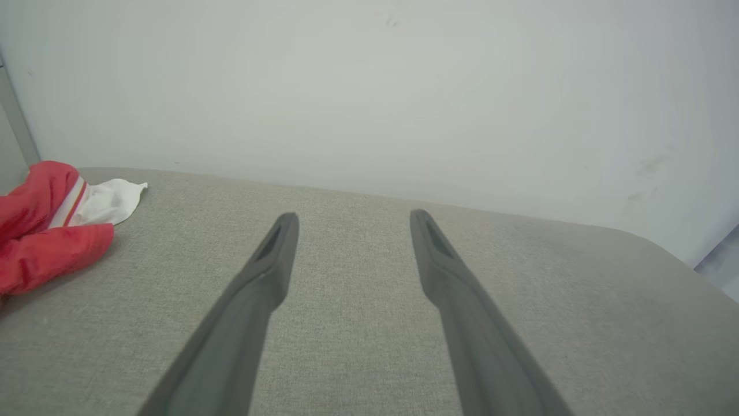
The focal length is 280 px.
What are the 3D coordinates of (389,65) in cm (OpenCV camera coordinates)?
(4.1, -24.4, 51.2)

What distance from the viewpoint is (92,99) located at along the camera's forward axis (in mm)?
495

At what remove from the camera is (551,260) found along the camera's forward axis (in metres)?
0.388

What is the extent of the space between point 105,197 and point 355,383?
319mm

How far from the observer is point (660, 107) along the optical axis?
1.997 ft

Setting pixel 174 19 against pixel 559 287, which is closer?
pixel 559 287

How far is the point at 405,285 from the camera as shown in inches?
11.49

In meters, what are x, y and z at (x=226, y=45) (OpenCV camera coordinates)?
(-0.242, -0.264, 0.474)

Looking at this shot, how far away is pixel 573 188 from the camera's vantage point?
69.1 centimetres

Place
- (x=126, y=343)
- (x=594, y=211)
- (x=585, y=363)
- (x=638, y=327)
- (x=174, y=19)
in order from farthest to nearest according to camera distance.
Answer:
(x=594, y=211) > (x=174, y=19) > (x=638, y=327) > (x=585, y=363) > (x=126, y=343)

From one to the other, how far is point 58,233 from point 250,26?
0.404m

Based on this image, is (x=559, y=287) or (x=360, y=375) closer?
(x=360, y=375)

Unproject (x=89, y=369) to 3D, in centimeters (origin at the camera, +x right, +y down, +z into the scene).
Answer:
(-18.5, 11.3, 17.5)

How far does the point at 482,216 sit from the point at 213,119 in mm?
523

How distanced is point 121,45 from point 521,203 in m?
0.877

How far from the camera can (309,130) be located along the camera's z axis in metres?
0.559

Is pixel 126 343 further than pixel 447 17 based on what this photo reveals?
No

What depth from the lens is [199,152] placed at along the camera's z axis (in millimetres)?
563

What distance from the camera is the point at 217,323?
0.065 metres

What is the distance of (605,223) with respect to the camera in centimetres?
76.4

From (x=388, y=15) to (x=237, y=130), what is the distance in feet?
1.138

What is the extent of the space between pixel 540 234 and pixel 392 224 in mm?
257

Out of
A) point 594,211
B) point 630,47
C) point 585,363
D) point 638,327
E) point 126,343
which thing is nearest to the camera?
point 126,343
